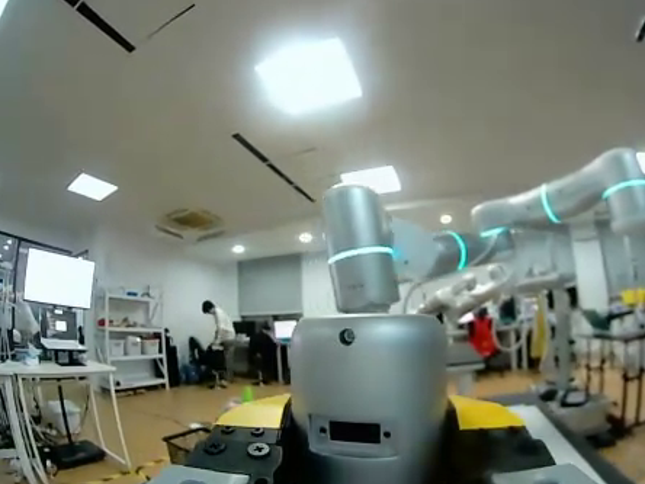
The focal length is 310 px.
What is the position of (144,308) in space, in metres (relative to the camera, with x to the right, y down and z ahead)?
(-3.039, 1.026, 4.478)

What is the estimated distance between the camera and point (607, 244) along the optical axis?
3379mm

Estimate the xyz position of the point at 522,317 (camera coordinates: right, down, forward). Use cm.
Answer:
(322.3, 121.1, 414.3)

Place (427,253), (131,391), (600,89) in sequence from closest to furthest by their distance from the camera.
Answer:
1. (427,253)
2. (600,89)
3. (131,391)

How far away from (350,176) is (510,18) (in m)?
2.390

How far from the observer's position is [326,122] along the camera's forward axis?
2.536 meters

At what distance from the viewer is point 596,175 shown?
0.443m

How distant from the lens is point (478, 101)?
6.923 feet

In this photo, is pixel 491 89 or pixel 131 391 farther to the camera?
pixel 131 391

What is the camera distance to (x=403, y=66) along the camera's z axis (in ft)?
6.131

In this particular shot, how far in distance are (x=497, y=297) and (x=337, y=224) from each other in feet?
4.710

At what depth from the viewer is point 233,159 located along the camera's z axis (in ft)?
9.768

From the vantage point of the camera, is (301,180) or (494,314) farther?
(494,314)

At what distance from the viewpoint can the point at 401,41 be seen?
1650mm

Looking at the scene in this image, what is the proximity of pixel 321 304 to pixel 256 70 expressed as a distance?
4128 mm

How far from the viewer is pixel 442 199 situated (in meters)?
3.973

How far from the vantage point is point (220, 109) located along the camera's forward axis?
2.252 metres

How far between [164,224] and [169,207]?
2.434 ft

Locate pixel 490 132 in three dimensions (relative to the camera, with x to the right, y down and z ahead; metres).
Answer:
(1.550, -1.087, 2.501)

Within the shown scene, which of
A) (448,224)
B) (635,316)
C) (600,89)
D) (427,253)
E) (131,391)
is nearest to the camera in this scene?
(427,253)

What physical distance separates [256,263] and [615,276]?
643.9 cm

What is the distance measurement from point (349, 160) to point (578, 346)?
380.4cm

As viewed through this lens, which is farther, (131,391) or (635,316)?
(131,391)
